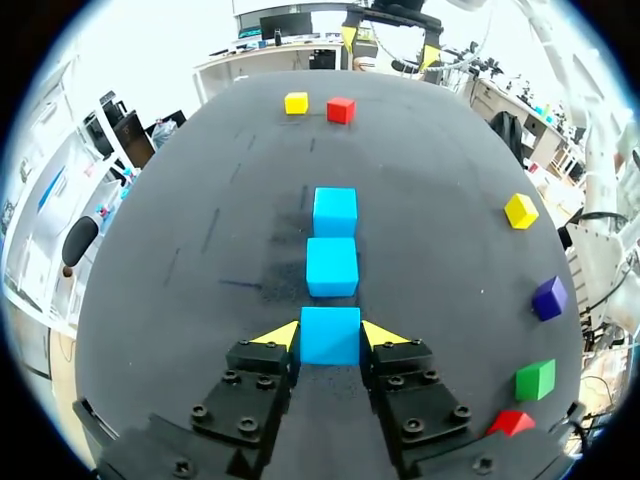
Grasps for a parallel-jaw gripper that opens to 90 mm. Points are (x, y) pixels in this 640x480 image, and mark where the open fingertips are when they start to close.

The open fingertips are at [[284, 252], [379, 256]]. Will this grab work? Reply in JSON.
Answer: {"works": true}

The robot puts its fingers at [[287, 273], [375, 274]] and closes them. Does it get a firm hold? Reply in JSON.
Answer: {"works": true}

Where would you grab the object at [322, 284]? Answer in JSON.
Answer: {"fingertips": [[293, 274], [368, 272]]}

